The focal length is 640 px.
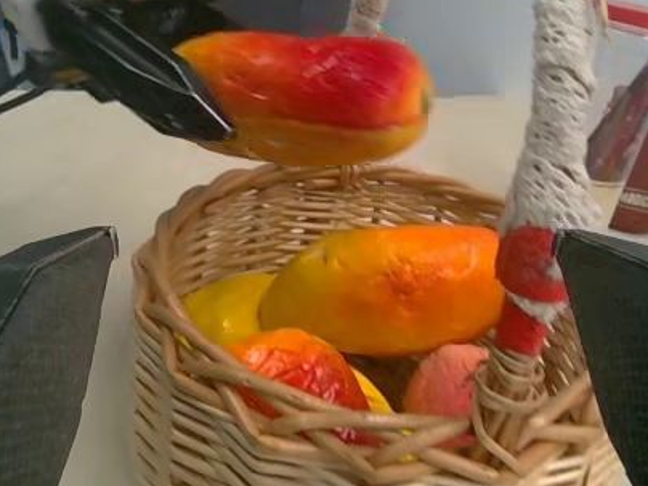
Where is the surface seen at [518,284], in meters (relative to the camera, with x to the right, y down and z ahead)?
(0.047, 0.010, 0.158)

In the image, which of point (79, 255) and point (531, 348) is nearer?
point (79, 255)

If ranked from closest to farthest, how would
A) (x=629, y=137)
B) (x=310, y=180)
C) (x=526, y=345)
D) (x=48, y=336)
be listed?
(x=48, y=336), (x=526, y=345), (x=310, y=180), (x=629, y=137)

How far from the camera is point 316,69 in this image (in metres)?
0.208

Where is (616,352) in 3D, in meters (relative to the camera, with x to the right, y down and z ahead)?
(0.038, 0.014, 0.086)

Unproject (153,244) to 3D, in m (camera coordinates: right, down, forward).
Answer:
(-0.063, 0.000, 0.231)

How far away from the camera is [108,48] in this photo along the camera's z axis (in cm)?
21.0

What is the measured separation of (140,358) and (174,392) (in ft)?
0.097

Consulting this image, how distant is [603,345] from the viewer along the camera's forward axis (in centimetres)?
9.0

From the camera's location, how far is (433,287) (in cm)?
26.8

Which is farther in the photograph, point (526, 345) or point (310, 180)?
point (310, 180)

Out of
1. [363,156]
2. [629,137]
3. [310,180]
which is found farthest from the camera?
[629,137]

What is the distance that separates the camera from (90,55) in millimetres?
216

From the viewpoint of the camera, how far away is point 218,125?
211 mm

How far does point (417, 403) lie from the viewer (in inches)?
10.41

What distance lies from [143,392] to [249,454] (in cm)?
5.5

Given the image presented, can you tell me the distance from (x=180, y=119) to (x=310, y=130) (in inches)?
1.74

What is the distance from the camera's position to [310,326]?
27.7cm

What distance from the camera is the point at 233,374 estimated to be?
0.178 meters

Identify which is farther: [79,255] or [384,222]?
[384,222]

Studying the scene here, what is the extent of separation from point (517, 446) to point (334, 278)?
0.114 metres

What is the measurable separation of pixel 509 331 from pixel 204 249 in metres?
0.170

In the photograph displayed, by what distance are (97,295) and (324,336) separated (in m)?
0.192
